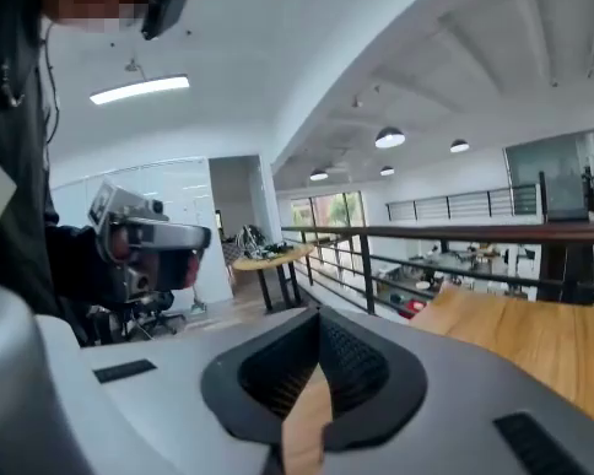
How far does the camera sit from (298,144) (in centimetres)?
201.8

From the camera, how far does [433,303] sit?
55.4 cm

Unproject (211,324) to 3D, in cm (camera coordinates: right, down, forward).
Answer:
(-101.6, 103.4, 204.9)

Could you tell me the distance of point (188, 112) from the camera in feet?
7.181

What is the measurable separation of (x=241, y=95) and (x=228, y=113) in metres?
0.365

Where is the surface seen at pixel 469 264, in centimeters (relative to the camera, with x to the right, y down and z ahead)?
(612.5, 110.7, 506.8)

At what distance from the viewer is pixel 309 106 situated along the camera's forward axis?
132.7cm

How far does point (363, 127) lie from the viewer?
12.227ft

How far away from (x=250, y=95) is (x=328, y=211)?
4287 millimetres

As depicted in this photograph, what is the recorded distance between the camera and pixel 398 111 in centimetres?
312.1

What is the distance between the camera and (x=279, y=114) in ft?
6.821

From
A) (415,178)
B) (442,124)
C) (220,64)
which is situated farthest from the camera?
(415,178)

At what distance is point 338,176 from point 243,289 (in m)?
3.828

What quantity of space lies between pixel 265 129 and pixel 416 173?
4933 millimetres

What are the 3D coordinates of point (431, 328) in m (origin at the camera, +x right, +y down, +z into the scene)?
(0.392, 0.282, 0.448)

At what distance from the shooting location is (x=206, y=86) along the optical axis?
2.020 metres

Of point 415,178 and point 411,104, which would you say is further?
point 415,178

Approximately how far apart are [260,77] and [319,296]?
3.021 metres

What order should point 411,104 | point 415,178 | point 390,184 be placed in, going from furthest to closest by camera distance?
1. point 390,184
2. point 415,178
3. point 411,104

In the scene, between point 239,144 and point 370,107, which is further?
point 370,107

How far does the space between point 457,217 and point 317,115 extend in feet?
16.973

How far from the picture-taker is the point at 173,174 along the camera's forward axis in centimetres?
227.8

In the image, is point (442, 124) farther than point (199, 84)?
Yes
